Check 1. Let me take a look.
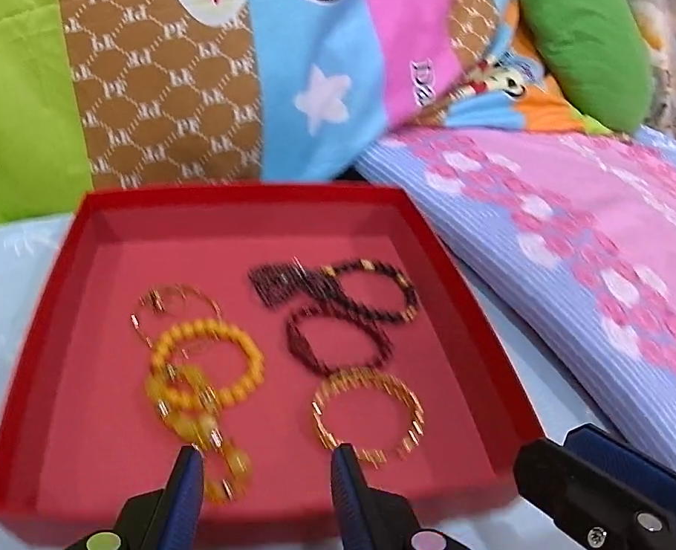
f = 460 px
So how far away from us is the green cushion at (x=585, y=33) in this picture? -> Approximately 58.4 cm.
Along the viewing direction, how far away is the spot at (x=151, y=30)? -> Approximately 28.1 cm.
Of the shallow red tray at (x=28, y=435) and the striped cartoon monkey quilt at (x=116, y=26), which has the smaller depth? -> The shallow red tray.
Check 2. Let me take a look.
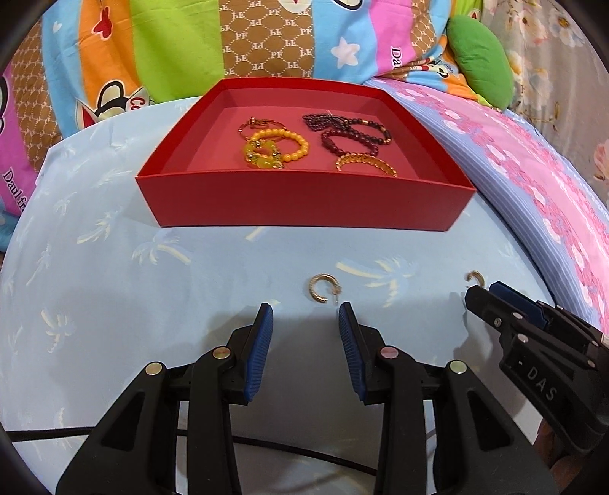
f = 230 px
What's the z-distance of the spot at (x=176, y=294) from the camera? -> Approximately 12.7 cm.
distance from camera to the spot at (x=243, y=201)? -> Approximately 14.3 cm.
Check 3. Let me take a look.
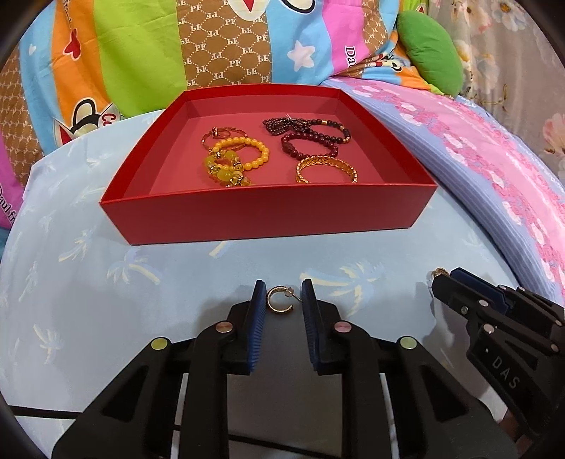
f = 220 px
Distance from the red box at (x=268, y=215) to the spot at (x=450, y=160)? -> Approximately 22.9 cm.
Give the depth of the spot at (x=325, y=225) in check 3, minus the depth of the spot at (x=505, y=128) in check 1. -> -39.0 cm.
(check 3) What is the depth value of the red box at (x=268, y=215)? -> Approximately 13.7 cm.
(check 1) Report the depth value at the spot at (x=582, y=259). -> Approximately 33.2 cm.
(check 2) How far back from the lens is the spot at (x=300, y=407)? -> Approximately 9.8 cm.
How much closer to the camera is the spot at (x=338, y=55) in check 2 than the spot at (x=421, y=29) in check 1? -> 13.7 cm.
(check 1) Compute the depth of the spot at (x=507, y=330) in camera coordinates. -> Approximately 31.1 cm.
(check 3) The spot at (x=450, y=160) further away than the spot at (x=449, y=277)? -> Yes.
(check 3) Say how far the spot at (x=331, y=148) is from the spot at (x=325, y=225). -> Approximately 12.7 cm.
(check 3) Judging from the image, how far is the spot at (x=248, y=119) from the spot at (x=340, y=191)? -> Approximately 22.3 cm.
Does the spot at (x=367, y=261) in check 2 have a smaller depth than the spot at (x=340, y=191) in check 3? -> No.
